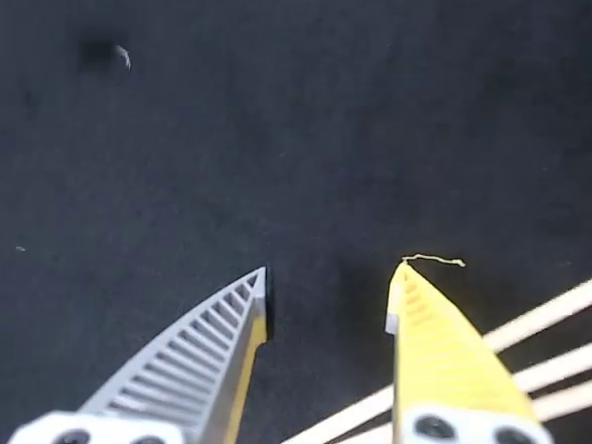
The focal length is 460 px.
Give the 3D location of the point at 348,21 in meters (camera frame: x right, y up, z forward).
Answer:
(0.018, 0.069, 0.156)

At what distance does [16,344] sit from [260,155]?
12.5 centimetres

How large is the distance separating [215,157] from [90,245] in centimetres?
6.1

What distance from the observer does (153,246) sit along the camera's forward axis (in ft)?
0.56

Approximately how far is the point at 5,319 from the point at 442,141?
181 mm

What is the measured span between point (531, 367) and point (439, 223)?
49 mm

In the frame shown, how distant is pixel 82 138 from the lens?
7.19 inches

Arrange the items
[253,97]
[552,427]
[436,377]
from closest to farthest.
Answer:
[436,377]
[552,427]
[253,97]

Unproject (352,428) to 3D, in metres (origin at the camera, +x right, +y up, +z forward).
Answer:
(0.018, -0.064, 0.145)

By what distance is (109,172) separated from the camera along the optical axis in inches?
7.01

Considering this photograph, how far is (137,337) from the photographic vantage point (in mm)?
171

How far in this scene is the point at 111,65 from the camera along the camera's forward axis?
18.1 centimetres

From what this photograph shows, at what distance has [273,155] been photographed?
160mm

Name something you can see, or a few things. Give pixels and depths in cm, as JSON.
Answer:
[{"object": "loose wooden chopsticks", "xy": [563, 304], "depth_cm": 13.4}]

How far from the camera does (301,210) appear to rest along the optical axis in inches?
6.15

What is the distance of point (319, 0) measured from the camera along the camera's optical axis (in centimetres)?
16.0

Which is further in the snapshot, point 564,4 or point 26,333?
point 26,333

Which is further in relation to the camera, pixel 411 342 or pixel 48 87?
pixel 48 87
